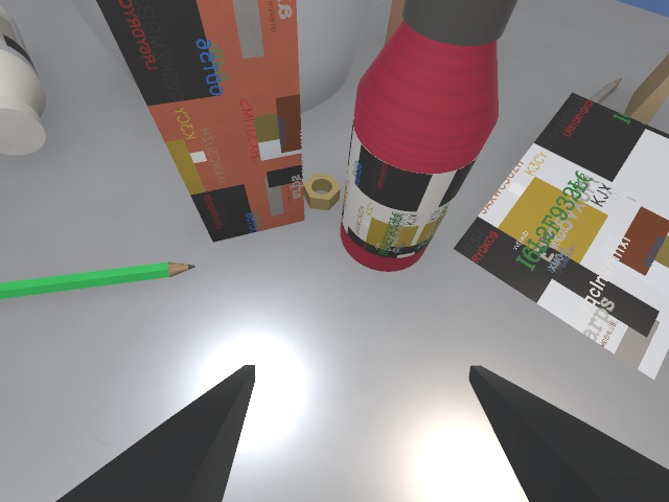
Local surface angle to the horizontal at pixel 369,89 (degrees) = 63 deg
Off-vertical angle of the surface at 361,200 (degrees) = 0 deg
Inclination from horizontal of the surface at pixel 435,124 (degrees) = 63 deg
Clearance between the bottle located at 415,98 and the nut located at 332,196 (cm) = 0.9 centimetres
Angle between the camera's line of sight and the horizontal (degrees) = 58 deg
